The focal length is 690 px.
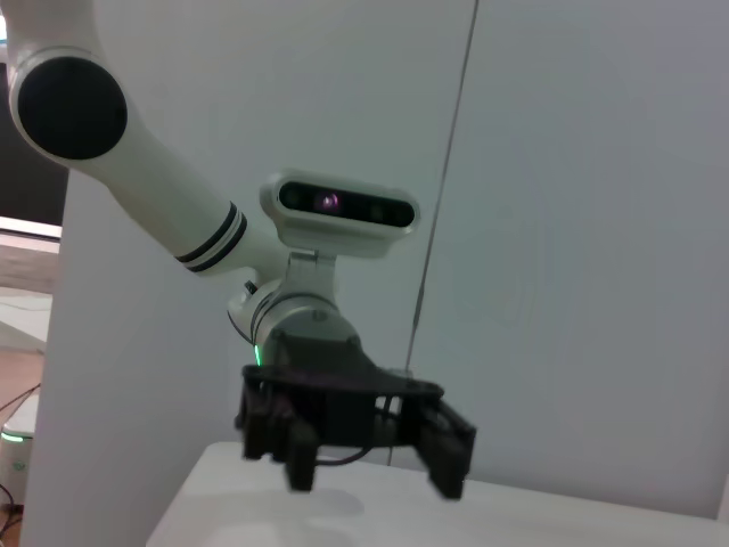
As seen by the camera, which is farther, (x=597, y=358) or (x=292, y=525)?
(x=597, y=358)

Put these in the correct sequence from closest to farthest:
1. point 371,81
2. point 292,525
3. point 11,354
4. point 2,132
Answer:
1. point 292,525
2. point 371,81
3. point 11,354
4. point 2,132

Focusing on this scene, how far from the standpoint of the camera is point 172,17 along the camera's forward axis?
0.68 m

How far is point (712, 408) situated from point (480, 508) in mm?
282

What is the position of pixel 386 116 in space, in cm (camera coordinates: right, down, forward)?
(1.5, -15.9, 69.3)

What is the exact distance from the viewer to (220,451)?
674mm

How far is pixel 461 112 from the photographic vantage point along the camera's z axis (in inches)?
27.39

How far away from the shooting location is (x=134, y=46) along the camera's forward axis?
678mm

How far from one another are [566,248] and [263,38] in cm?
37.1

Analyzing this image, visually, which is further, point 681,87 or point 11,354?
point 11,354

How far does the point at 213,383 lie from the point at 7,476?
1.43 m

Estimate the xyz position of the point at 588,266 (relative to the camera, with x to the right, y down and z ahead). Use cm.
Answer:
(22.4, -1.0, 71.8)

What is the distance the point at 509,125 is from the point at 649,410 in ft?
1.10

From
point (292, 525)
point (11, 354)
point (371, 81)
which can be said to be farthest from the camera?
point (11, 354)

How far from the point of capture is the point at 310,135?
2.273 ft

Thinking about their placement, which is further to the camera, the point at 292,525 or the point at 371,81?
the point at 371,81

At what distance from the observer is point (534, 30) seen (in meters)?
0.69

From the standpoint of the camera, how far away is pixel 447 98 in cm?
69.2

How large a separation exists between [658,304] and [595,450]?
0.17 meters

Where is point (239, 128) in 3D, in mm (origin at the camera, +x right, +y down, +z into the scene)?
(-132, -147, 690)

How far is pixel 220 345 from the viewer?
2.342 ft

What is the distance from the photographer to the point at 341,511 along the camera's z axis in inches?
23.39

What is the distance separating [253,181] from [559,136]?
31.3cm
